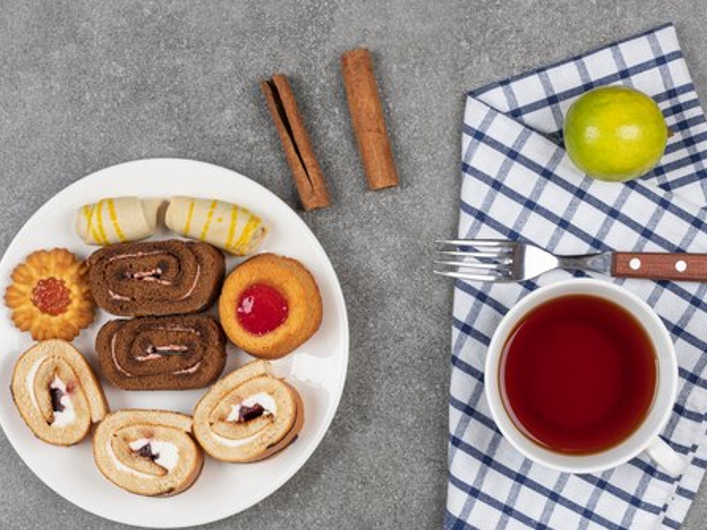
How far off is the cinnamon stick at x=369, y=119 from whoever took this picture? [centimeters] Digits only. 79
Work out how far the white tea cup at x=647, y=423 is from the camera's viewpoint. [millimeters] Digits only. 724
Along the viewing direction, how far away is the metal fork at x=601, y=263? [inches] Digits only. 30
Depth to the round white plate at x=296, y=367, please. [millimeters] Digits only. 784
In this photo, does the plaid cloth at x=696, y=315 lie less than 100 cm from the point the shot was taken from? yes
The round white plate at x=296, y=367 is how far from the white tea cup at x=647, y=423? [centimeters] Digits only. 20
